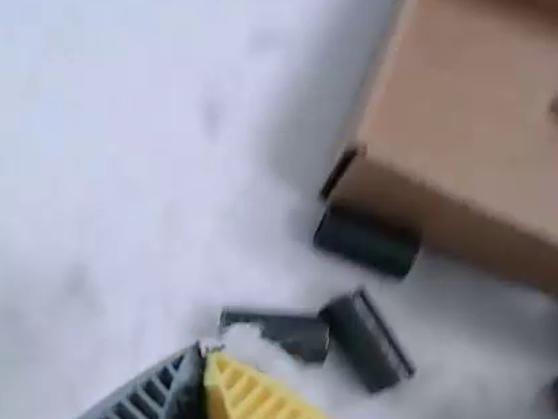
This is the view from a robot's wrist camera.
Find the depth of pixel 23,222.
About 0.207 m.
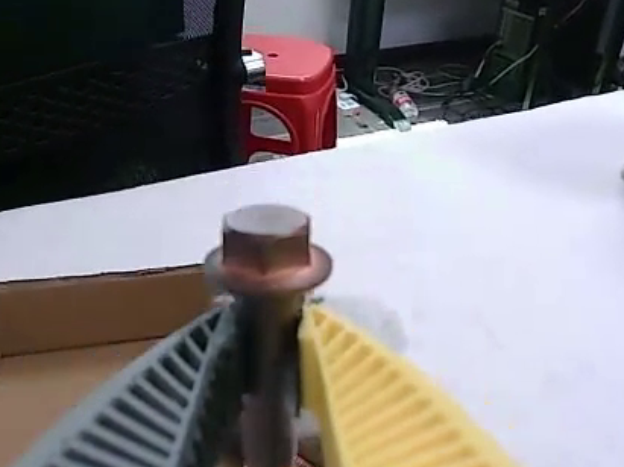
Find the depth of pixel 169,132.
About 0.849 m.
